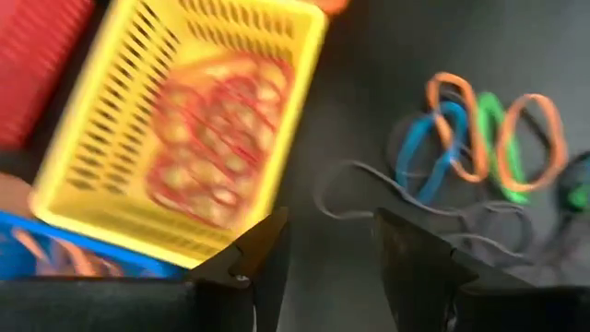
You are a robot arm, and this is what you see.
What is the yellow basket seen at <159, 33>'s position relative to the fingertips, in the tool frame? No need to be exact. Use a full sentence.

The fingertips will meet the yellow basket seen at <159, 33> after a gripper-frame move of 10 cm left, 7 cm up and 12 cm forward.

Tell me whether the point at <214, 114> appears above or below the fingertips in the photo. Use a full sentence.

The point at <214, 114> appears above the fingertips in the photo.

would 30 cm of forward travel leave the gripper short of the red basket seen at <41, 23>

No.

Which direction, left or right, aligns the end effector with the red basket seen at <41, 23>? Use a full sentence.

The red basket seen at <41, 23> lies to the gripper's left.

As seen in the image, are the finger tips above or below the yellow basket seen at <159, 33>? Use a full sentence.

In the image, the finger tips are below the yellow basket seen at <159, 33>.

